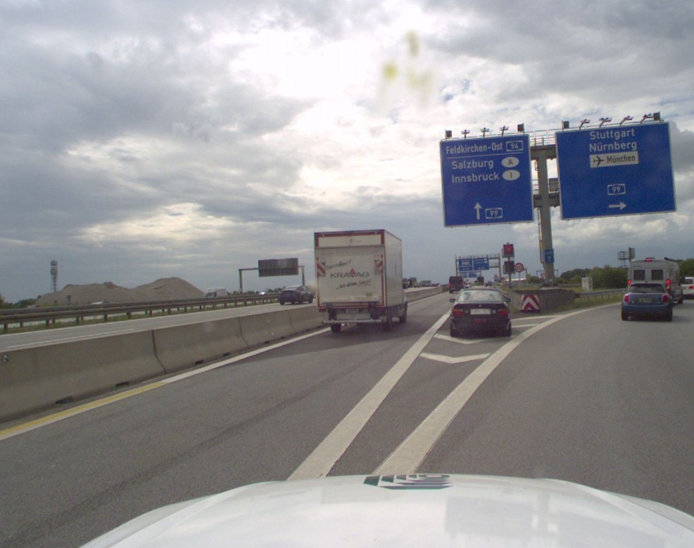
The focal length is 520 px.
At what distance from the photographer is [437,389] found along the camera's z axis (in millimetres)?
7410

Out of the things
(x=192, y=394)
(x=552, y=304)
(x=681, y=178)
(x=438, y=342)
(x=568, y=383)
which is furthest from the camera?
(x=681, y=178)

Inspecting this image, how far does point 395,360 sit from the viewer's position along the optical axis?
33.7ft

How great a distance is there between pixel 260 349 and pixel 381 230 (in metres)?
4.89

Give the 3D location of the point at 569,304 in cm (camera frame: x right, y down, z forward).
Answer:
(1171, 156, 2624)

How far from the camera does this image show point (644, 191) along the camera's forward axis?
101 feet

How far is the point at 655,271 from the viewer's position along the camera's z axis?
2686 cm

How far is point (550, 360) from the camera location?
9477 mm

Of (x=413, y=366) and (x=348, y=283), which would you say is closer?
(x=413, y=366)

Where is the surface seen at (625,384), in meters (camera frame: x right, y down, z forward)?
(4.00, 1.55, 7.11)

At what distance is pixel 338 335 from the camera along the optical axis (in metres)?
16.0

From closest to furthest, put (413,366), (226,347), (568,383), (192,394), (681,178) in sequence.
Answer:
(568,383) → (192,394) → (413,366) → (226,347) → (681,178)

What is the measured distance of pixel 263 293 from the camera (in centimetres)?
5655

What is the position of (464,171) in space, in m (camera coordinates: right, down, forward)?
(7.72, -6.56, 33.38)

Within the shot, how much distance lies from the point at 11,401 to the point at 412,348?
7615mm

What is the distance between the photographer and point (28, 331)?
23709 millimetres

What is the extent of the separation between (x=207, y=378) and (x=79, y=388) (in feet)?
6.19

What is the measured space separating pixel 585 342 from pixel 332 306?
7.00 meters

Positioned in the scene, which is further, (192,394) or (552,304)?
(552,304)

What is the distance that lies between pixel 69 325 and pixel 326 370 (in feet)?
68.1

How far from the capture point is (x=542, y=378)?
25.6 feet

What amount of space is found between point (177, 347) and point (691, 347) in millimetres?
10787

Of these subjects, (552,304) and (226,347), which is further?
(552,304)
